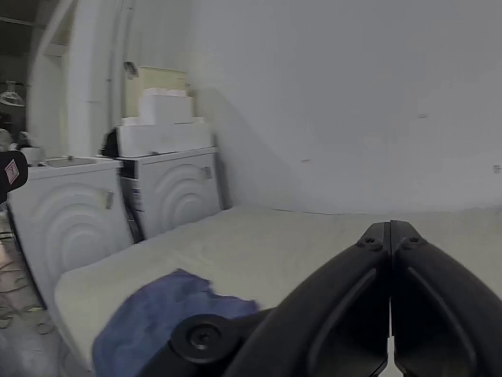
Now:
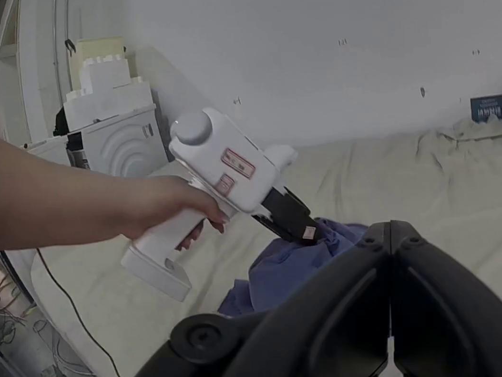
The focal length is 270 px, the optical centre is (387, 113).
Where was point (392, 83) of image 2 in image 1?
[468, 160]
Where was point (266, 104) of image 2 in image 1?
[337, 168]
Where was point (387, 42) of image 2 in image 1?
[466, 120]
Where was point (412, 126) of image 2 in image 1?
[483, 202]
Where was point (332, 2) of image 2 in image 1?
[415, 76]
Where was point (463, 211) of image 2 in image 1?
out of view
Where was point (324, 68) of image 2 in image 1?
[402, 140]
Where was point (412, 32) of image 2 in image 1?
[490, 111]
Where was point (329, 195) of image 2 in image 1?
hidden
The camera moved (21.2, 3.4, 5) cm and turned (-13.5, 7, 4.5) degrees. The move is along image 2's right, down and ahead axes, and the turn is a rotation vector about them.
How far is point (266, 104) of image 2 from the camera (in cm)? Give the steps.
Same point in image 1: (337, 168)
Lens distortion: too large to triangulate
Depth ≈ 131.6 cm
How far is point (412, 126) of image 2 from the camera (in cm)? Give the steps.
Same point in image 1: (483, 202)
Lens distortion: too large to triangulate
Depth ≈ 128.8 cm
